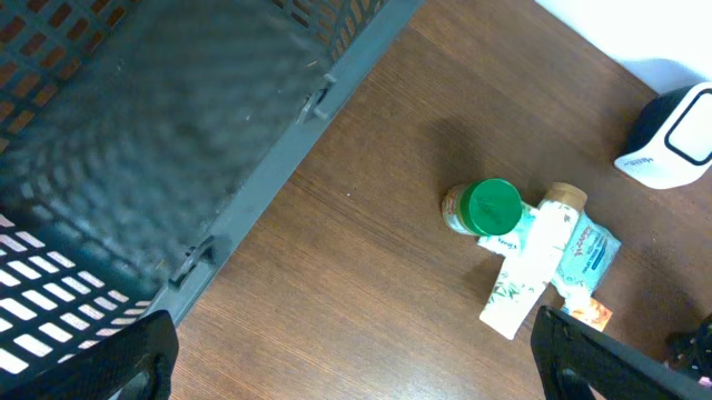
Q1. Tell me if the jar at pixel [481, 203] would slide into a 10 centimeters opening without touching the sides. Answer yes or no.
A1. Yes

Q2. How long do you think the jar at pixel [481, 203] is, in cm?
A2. About 9.5 centimeters

